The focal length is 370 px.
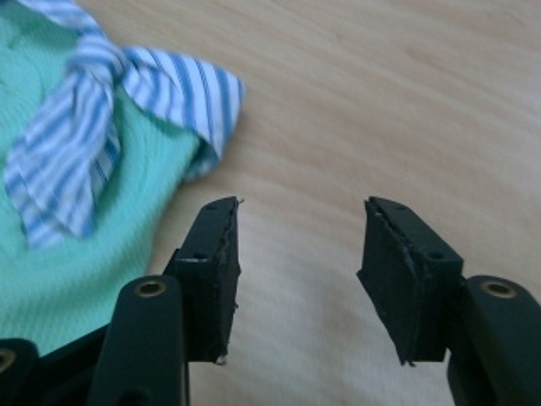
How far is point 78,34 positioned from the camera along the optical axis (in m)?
0.170

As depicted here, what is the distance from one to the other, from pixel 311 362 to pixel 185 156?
0.088 metres

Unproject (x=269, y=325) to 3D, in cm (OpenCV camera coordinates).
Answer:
(0.0, 4.2, 12.6)

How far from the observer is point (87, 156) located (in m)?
0.140

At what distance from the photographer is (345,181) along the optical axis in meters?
0.154

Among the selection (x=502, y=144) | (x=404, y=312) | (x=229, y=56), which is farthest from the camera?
(x=229, y=56)

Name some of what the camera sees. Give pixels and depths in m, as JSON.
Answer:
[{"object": "striped collar", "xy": [81, 127], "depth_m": 0.144}]

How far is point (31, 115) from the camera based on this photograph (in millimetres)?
156

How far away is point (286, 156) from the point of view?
0.160 metres

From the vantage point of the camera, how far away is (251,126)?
0.549ft

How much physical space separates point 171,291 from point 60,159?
0.103 m

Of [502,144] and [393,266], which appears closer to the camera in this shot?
[393,266]

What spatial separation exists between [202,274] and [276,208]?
0.080m

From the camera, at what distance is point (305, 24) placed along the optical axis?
20.1cm

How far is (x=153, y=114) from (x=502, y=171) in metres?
0.152

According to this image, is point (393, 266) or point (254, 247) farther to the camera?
point (254, 247)

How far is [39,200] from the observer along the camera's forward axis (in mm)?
137

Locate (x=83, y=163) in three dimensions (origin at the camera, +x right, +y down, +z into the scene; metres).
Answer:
(-0.071, -0.015, 0.140)
